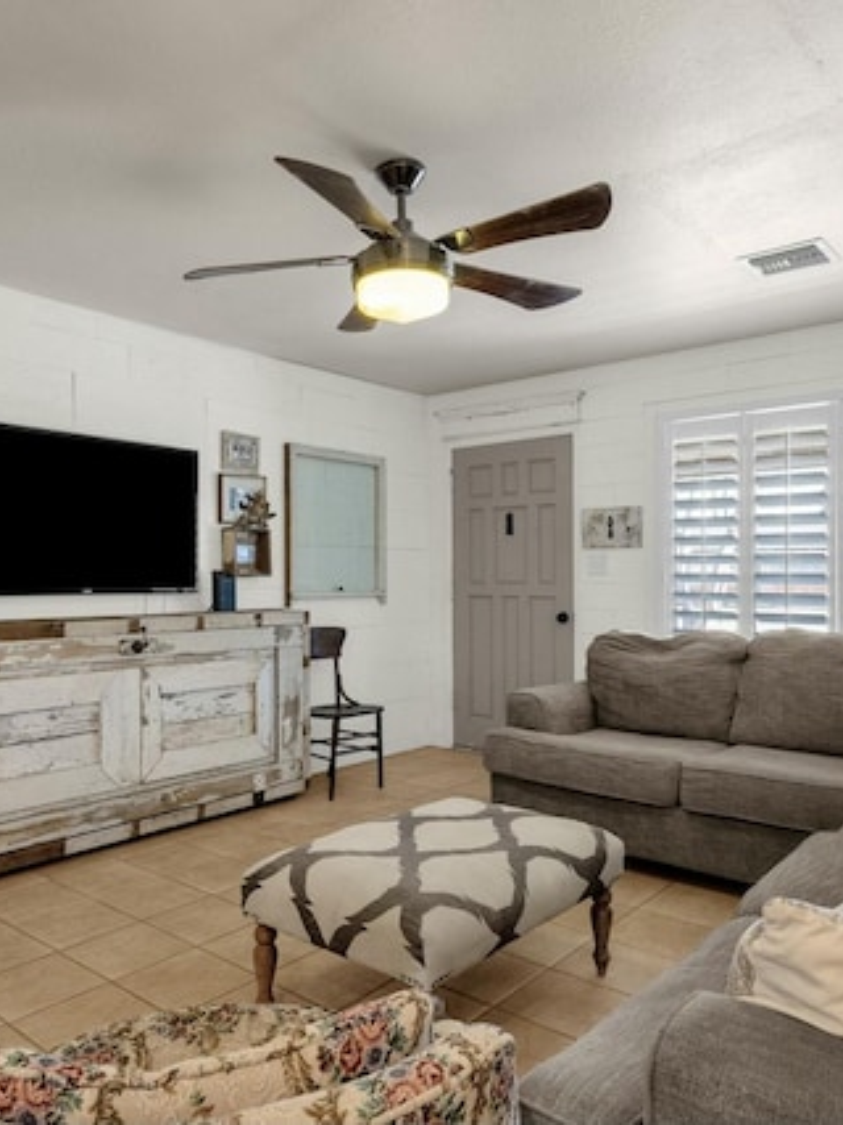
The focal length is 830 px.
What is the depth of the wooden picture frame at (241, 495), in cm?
478.1
